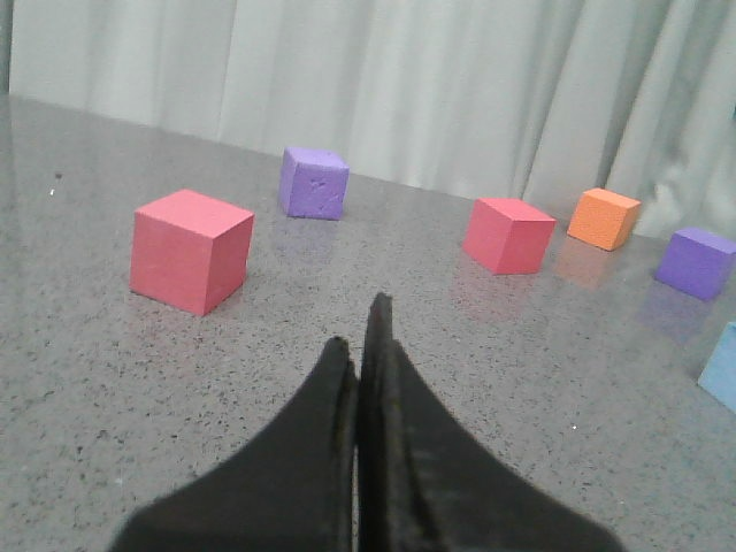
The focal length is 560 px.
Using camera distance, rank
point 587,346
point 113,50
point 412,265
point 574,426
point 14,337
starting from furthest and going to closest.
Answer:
point 113,50 > point 412,265 > point 587,346 > point 574,426 > point 14,337

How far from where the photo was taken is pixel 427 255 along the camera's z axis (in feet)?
1.906

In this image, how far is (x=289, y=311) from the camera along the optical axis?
16.69 inches

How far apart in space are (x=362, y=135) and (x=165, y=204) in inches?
17.05

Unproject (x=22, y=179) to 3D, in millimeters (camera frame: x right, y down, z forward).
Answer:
(-330, -67, 541)

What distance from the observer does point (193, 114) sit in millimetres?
788

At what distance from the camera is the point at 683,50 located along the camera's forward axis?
0.753 meters

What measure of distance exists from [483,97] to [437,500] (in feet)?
2.466

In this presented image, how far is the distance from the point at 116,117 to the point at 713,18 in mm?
811

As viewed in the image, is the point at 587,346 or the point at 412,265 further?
the point at 412,265

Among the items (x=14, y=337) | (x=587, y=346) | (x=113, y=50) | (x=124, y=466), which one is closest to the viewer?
(x=124, y=466)

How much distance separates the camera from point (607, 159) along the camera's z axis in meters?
0.790

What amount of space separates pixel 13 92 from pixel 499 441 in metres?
0.802

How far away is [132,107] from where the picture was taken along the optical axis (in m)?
0.789

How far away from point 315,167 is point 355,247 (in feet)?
0.315

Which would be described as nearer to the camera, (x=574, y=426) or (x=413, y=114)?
(x=574, y=426)

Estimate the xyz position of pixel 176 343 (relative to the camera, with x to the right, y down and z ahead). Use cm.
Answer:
(-12.2, 5.9, 36.0)

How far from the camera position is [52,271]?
0.405 m

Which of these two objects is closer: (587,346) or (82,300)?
(82,300)

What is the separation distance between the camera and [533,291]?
1.818ft

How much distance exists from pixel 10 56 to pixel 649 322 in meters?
0.855

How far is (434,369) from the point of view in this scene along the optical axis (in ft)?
1.285

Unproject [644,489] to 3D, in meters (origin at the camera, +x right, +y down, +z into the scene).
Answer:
(0.158, 0.137, 0.325)
